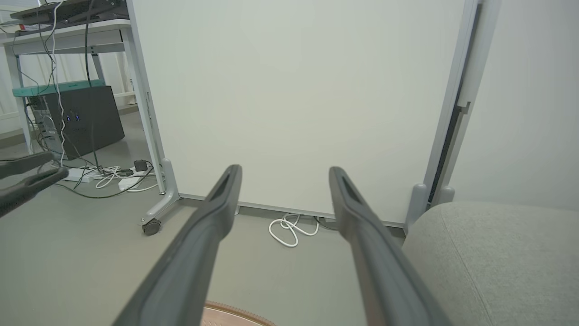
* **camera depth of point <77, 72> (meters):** 2.13
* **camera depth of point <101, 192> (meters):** 1.12
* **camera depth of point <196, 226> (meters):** 0.07
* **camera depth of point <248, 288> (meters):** 0.64
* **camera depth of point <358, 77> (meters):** 0.61
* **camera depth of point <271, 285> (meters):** 0.64
